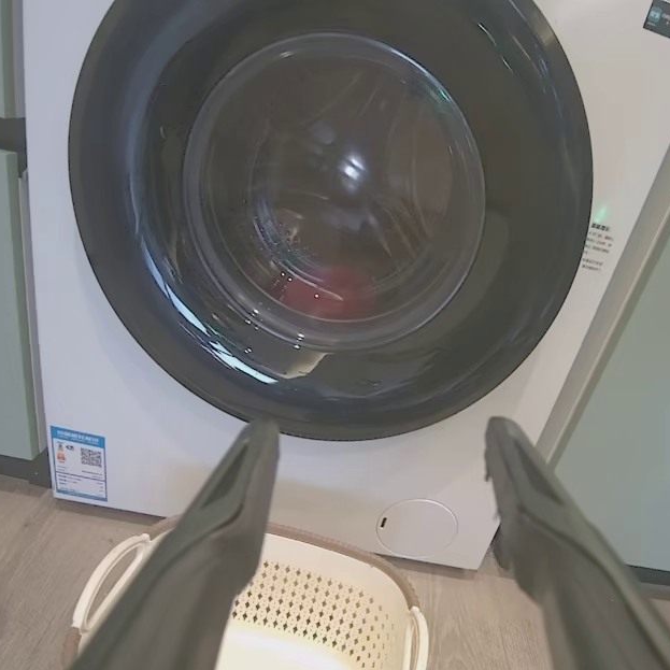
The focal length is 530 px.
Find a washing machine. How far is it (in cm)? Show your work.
Location: (340, 175)
Opposite edges: (31, 283), (607, 283)
Size in the image = 607 - 31 = 576 px
Real size ≈ 61.8 cm
Depth = focal length * real size / size in the image = 530 * 61.8 / 576 = 56.9 cm
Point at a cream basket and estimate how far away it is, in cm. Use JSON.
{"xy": [326, 636], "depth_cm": 62.2}
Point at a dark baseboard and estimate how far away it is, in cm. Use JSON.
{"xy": [10, 466], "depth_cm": 69.5}
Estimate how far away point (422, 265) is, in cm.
56.6
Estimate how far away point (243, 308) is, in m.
0.596
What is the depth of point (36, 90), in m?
0.471
